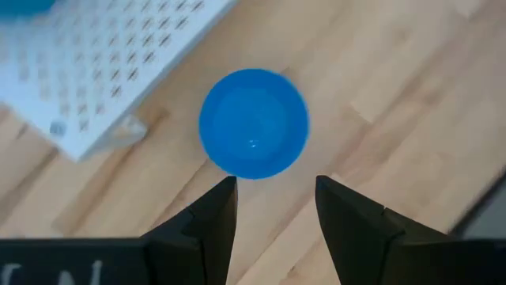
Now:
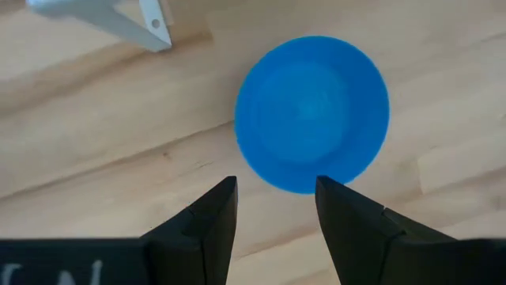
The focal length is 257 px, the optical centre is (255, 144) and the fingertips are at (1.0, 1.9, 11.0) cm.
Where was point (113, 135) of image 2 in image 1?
[142, 207]
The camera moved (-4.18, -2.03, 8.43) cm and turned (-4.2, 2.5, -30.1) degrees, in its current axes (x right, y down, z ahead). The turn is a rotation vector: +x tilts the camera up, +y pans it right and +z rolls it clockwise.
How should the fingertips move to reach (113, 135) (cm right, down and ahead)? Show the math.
Same point in image 1: (142, 207)
Lens distortion: small
Corrected for the turn = (142, 207) rotated by (4.2, -2.5, 30.1) degrees = (118, 121)
Disparity in y = 121 − 135 = -14 px
Pixels from centre = 121 − 144 = -23 px
Depth = (focal length × move down − pixels from centre × move ahead) ÷ disparity = (257 × (-2.03) − (-23) × 8.43) ÷ (-14) = (-521.71 − (-193.89)) ÷ (-14) = -327.82 ÷ (-14) = 23.4 cm
Right of the camera = (x − centre x) × depth ÷ focal length = (113 − 255) × 23.4 ÷ 257 = -12.9 cm
Down from the camera = (y − centre y) × depth ÷ focal length = (135 − 144) × 23.4 ÷ 257 = -0.8 cm
Offset = (right, down, depth) − fingertips = (-12.9, -0.8, 23.4) − (1.0, 1.9, 11.0) = (-13.9, -2.7, 12.4) cm
If I closed now, would that point be between the fingertips? no
